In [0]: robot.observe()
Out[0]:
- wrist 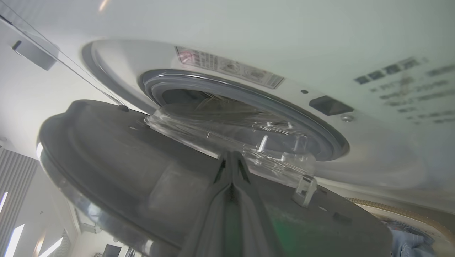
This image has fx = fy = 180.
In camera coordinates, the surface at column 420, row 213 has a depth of 29.1 centimeters.
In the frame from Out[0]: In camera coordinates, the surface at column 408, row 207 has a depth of 30.7 centimeters.
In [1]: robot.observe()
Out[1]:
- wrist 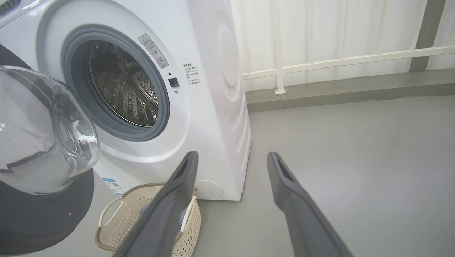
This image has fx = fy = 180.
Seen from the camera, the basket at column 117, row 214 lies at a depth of 58.3 centimeters.
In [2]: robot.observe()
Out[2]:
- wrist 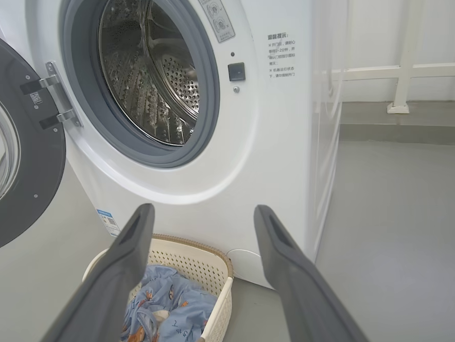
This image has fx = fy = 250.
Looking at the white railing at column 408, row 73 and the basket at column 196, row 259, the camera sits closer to the basket.
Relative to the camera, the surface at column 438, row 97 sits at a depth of 116.1 centimeters.
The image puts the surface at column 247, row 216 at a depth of 45.4 centimeters.
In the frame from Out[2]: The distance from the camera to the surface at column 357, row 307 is 51.1 centimeters.
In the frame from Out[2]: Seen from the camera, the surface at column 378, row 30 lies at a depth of 105.9 centimeters.
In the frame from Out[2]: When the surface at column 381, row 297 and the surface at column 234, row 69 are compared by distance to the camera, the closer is the surface at column 234, row 69.
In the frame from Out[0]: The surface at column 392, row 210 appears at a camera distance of 34.2 centimeters.
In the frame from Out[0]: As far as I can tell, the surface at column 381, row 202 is 34.1 centimeters from the camera.
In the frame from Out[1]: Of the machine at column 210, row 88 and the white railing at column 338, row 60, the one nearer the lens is the machine.
